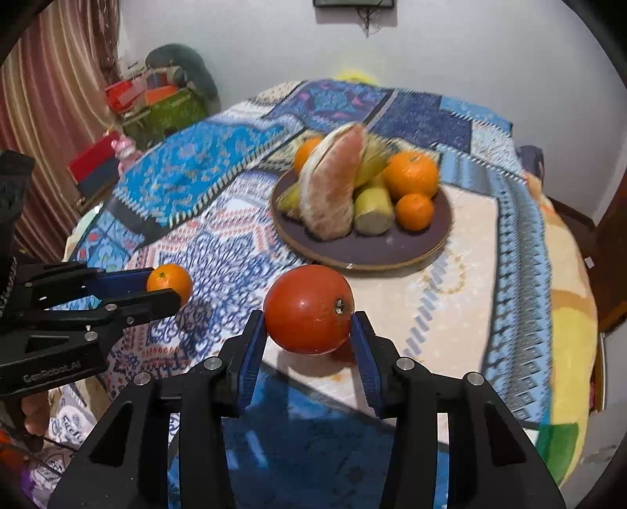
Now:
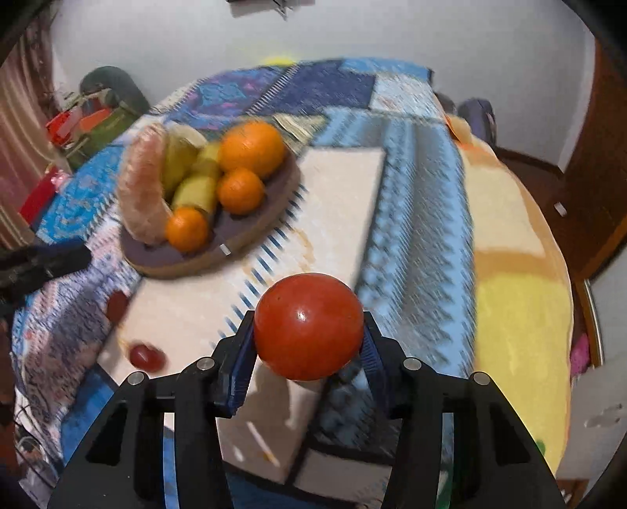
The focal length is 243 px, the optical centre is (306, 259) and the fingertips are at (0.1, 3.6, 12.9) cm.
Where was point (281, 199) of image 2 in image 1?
[445, 225]
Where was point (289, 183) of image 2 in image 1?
[447, 213]
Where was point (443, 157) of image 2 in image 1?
[531, 213]
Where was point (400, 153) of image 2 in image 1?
[507, 205]
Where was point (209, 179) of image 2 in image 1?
[385, 192]
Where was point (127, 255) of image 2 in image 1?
[299, 242]
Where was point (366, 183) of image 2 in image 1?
[490, 226]
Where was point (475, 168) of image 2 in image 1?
[550, 226]
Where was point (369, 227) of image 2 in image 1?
[498, 262]
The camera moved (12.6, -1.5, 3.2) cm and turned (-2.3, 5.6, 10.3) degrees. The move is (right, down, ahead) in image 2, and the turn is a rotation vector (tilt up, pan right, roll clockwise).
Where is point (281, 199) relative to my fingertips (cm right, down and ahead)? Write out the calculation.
Match in image 1: (445, 225)
Lens distortion: too large to triangulate
Estimated depth ≈ 17.7 cm
Right of the camera = (x - centre x) × depth / focal length = (281 - 306) × 17.7 / 243 = -1.8 cm
Down from the camera = (y - centre y) × depth / focal length = (199 - 259) × 17.7 / 243 = -4.4 cm
Offset = (right, down, depth) - fingertips = (-1.8, -4.4, 17.7) - (0.1, 3.6, 12.9) = (-1.9, -8.0, 4.8) cm
Between the fingers? no
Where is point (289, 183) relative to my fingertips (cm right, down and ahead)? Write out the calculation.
Match in image 1: (447, 213)
Lens distortion: too large to triangulate
Estimated depth ≈ 18.6 cm
Right of the camera ≈ -1.3 cm
Down from the camera ≈ -6.0 cm
Offset = (right, down, depth) - fingertips = (-1.3, -6.0, 18.6) - (0.1, 3.6, 12.9) = (-1.4, -9.6, 5.7) cm
Between the fingers? no
